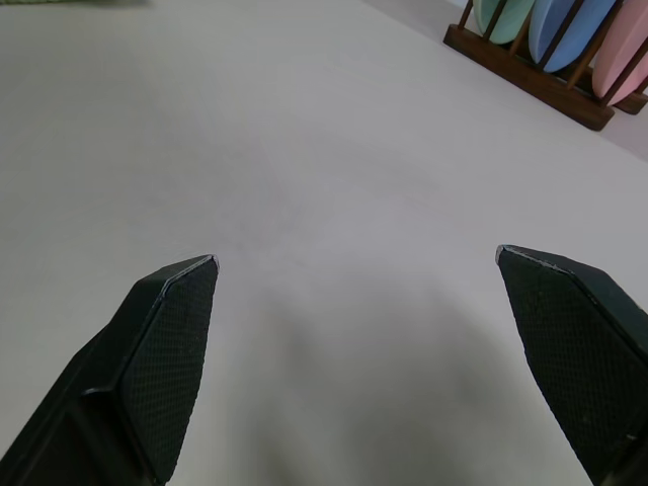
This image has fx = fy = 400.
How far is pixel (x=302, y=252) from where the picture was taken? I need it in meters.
0.189 meters
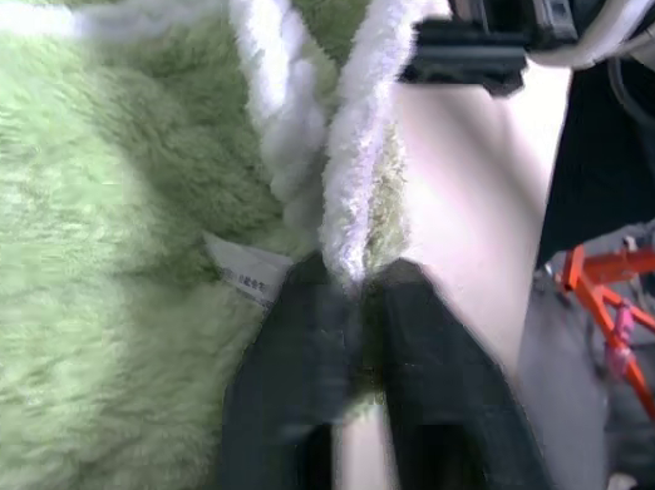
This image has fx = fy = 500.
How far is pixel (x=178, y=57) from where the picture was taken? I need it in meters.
0.106 meters
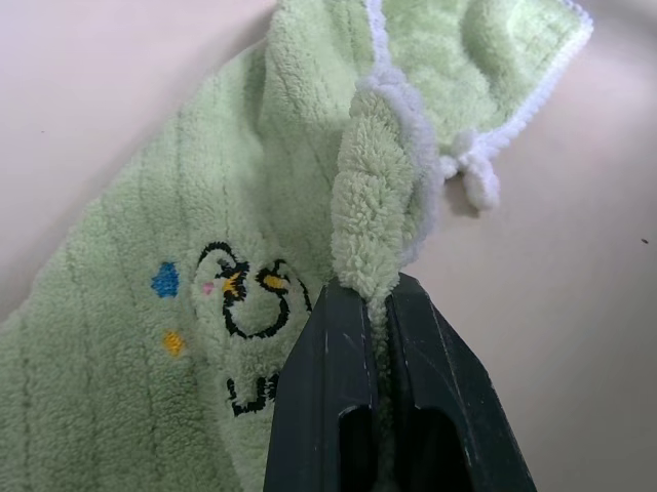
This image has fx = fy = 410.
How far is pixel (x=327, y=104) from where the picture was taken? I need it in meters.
0.132 meters
